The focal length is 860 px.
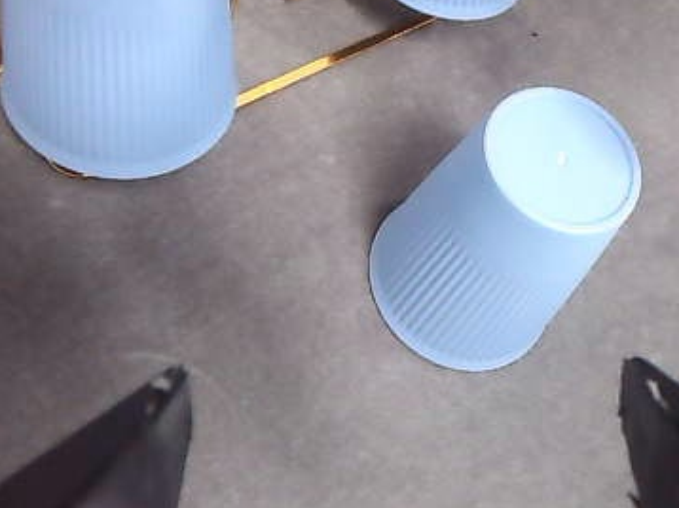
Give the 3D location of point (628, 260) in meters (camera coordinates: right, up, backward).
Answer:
(0.135, -0.003, -0.396)

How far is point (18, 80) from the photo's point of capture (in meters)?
0.29

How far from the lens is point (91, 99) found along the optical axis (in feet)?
0.92

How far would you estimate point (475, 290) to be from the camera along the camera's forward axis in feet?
1.00

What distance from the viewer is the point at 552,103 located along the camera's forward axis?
27.0cm

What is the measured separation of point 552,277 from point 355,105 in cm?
14.9

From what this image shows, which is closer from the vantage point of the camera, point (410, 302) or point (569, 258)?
point (569, 258)

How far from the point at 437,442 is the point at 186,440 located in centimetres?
23.0

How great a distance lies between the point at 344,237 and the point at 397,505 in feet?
0.36

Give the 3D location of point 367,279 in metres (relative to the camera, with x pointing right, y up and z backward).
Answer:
(0.012, -0.011, -0.366)

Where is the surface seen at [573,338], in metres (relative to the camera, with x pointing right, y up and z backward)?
(0.102, -0.037, -0.374)

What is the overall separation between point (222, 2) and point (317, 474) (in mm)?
175

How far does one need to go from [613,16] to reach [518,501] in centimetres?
26.7

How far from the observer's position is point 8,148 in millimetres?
358

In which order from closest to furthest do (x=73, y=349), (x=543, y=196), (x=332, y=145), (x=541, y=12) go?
(x=543, y=196), (x=73, y=349), (x=332, y=145), (x=541, y=12)

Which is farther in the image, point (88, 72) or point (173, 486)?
point (88, 72)

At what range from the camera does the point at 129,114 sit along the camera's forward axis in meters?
0.29

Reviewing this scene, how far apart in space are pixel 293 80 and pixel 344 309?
113 mm

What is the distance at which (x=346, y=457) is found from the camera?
33.6 centimetres

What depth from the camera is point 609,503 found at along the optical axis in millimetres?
349

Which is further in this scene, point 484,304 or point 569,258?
point 484,304

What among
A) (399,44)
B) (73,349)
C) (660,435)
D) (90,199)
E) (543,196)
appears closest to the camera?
(660,435)

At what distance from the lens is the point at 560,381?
365mm
